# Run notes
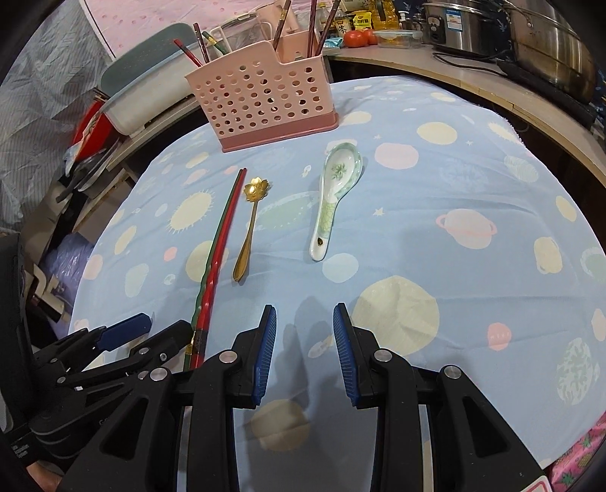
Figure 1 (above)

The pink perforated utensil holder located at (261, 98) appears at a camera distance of 0.252 m.
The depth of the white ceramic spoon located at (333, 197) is 0.197 m.
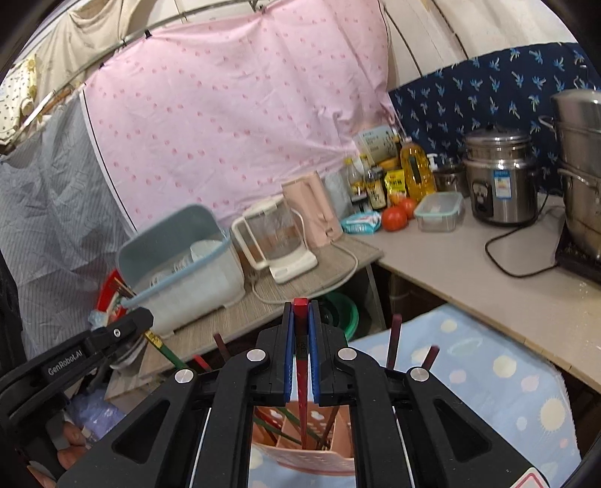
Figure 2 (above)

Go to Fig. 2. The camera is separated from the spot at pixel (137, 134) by 0.613 m.
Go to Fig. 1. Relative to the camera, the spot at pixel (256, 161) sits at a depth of 0.279 m.
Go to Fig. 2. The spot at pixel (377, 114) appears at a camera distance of 0.941 m.
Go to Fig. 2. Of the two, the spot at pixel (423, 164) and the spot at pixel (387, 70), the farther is the spot at pixel (387, 70).
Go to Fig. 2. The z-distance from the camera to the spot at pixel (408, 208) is 0.738 m.
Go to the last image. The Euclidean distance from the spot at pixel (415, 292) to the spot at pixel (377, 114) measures 0.833 m.
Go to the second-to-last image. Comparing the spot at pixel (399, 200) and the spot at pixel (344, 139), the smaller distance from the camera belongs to the spot at pixel (399, 200).
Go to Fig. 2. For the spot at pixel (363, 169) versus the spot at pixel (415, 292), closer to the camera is the spot at pixel (415, 292).
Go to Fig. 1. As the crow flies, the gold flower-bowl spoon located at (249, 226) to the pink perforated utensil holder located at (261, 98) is 0.181 m.
